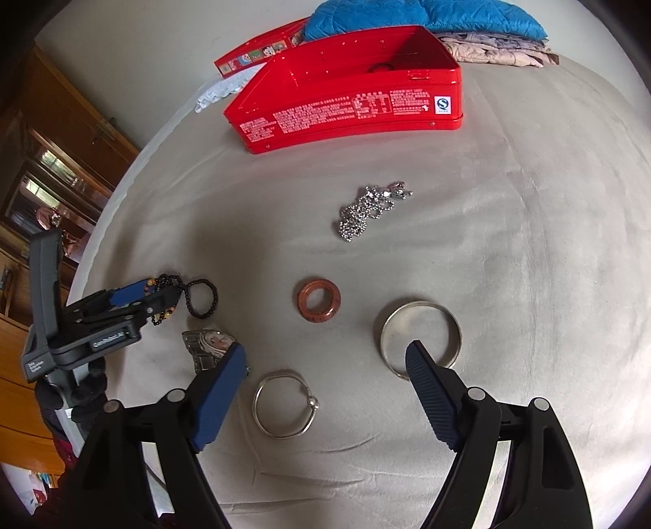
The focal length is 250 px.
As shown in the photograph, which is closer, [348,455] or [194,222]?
[348,455]

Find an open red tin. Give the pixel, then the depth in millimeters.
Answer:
[346, 101], 188 millimeters

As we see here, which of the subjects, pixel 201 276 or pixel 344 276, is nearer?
pixel 344 276

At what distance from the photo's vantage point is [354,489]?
112 millimetres

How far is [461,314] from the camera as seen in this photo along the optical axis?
13.4 centimetres

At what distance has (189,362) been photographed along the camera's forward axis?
18.5cm

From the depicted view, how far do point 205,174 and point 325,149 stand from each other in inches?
7.02

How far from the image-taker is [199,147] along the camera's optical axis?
349 mm

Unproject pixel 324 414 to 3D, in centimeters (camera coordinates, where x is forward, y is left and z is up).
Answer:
(13.8, 0.1, -8.4)

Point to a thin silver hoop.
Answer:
(284, 403)

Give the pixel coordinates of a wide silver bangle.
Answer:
(420, 334)

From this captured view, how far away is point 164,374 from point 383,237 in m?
0.230

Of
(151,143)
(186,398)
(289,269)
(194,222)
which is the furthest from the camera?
(151,143)

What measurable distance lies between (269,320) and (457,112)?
0.247 meters

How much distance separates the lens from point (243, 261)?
205mm

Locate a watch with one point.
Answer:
(208, 346)

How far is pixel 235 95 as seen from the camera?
41.9 cm

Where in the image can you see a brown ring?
[319, 305]

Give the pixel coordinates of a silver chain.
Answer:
(366, 211)

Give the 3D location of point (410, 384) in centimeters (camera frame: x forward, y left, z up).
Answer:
(12.9, -4.9, -6.2)

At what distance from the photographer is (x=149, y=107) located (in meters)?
0.807

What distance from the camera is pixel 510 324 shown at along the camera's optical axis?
0.120 meters

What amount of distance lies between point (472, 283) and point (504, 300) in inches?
0.96
